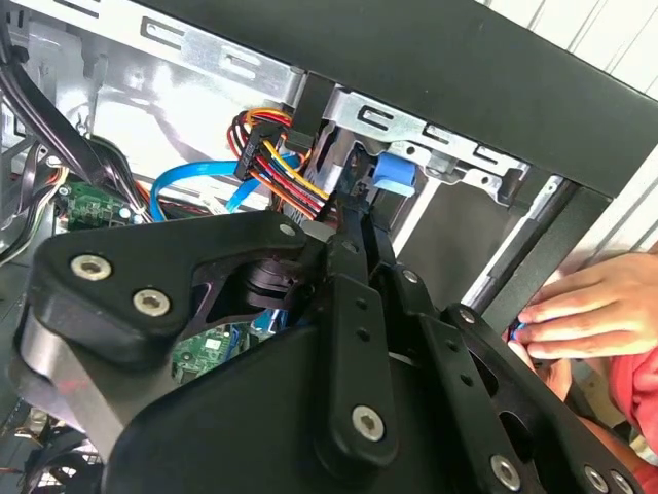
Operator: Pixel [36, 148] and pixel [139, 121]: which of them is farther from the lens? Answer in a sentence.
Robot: Between pixel [36, 148] and pixel [139, 121], the greater distance from the camera belongs to pixel [139, 121].
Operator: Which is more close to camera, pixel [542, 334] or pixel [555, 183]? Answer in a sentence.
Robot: Between pixel [555, 183] and pixel [542, 334], the nearer to the camera turns out to be pixel [555, 183].
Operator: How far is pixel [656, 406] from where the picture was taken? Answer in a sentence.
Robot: The image puts pixel [656, 406] at a depth of 534 mm.
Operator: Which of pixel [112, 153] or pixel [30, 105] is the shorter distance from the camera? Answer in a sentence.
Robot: Between pixel [112, 153] and pixel [30, 105], the lens is nearest to pixel [30, 105].
